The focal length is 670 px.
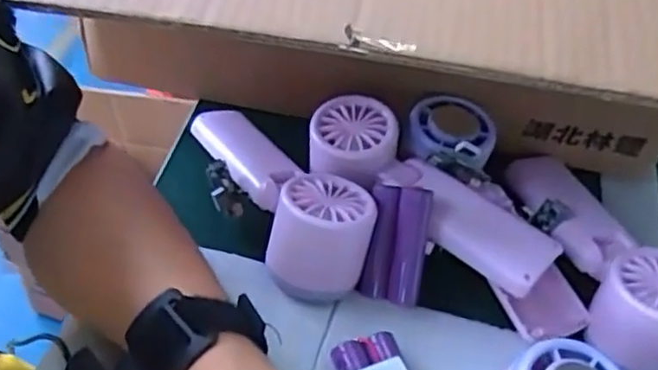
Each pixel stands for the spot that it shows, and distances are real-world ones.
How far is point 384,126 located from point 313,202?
0.266 feet

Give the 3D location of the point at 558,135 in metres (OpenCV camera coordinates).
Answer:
(0.155, -0.034, 0.468)

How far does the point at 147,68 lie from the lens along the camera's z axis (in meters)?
0.47

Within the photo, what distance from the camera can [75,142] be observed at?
363 millimetres

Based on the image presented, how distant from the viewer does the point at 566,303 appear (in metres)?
0.39

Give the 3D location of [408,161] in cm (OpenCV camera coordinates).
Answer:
(4.9, -1.5, 42.0)

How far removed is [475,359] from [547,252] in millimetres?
72

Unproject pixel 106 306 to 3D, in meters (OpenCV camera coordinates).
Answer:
(-0.109, 0.060, 0.321)

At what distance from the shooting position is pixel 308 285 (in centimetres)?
36.5

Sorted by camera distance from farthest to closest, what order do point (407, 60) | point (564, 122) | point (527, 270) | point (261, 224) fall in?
point (564, 122) → point (261, 224) → point (527, 270) → point (407, 60)

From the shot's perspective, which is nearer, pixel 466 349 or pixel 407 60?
pixel 407 60

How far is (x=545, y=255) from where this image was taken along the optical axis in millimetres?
379

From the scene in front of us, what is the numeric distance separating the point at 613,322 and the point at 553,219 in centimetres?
7.0

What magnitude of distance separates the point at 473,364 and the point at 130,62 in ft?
1.01

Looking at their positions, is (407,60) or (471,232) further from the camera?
(471,232)

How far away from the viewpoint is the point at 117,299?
0.32 metres

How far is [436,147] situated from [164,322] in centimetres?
20.6

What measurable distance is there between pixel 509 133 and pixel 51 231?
12.15 inches

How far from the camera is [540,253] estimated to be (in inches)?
14.89

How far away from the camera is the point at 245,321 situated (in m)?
0.30

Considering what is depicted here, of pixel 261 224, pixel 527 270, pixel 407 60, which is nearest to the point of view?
pixel 407 60

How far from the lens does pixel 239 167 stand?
1.384 feet

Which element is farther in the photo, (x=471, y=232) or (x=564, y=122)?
(x=564, y=122)
